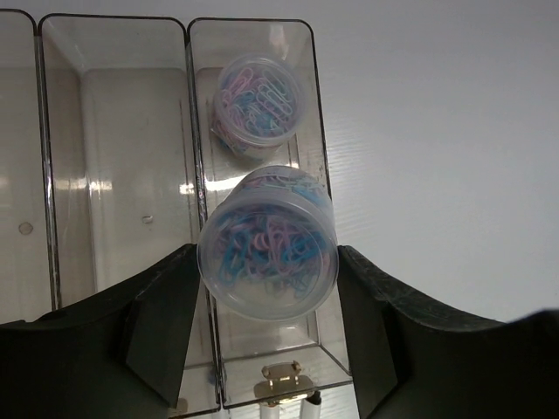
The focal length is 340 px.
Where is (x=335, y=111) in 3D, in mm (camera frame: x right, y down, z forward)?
(44, -84, 276)

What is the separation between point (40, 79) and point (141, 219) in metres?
0.101

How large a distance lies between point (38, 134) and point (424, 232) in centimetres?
29.8

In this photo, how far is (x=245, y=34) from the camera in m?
0.209

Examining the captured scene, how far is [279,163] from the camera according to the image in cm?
26.3

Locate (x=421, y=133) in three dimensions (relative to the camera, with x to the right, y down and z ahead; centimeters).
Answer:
(12.0, -7.0, 29.1)

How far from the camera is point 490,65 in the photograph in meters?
0.311

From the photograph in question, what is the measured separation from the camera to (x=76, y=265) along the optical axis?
0.230m

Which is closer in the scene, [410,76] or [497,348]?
[497,348]

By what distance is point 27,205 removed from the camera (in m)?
0.226

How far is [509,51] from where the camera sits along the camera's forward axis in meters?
0.317

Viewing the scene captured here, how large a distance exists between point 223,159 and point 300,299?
0.482 ft

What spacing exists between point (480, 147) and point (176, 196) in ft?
0.866

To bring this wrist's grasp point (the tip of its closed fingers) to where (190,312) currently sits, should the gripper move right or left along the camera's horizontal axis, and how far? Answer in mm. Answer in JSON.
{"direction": "left", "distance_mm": 29}

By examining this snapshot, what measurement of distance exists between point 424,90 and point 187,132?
0.203 meters

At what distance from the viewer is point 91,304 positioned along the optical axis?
0.084 metres

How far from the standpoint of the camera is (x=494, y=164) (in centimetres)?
30.5

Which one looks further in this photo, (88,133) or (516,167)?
(516,167)

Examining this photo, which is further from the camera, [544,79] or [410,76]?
[544,79]

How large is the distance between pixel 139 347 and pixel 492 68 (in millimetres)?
364

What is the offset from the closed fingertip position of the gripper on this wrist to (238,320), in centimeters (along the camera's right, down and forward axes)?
(-2.6, 6.2, 10.1)

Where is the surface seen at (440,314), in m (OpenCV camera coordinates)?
(0.034, 0.021, 0.072)

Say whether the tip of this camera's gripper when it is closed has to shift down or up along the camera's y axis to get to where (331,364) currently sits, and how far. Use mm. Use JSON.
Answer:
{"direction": "down", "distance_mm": 84}

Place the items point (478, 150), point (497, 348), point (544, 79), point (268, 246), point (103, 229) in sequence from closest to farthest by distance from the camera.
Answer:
1. point (497, 348)
2. point (268, 246)
3. point (103, 229)
4. point (478, 150)
5. point (544, 79)

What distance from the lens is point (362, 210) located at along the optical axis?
275mm

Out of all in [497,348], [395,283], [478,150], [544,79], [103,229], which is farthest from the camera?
[544,79]

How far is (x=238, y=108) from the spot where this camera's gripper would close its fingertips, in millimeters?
105
